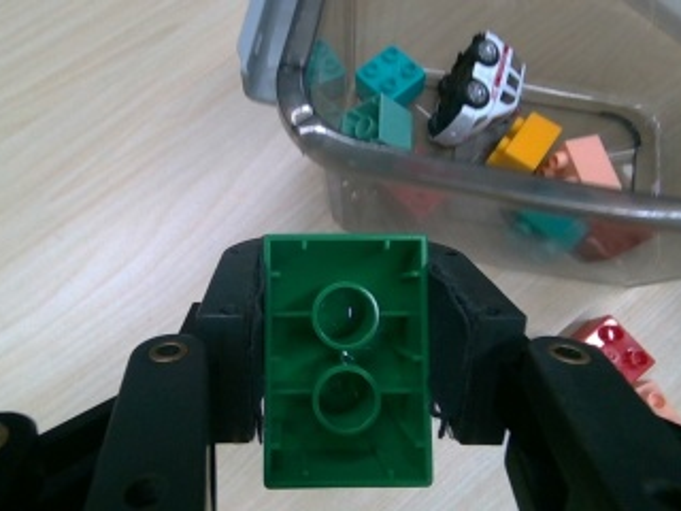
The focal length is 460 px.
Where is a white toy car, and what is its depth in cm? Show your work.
Location: (479, 90)
Opposite edges: (440, 143), (512, 50)
Apparent size = sqrt((512 - 440)^2 + (143 - 50)^2) = 118 px
Physical size ≈ 6.5 cm
Depth = focal length * physical size / apparent size = 460 * 6.5 / 118 = 25.3 cm
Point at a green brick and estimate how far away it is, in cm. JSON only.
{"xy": [347, 420], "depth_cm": 8.8}
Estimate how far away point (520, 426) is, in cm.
7.2
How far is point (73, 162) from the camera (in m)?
0.304
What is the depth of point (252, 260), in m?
0.099
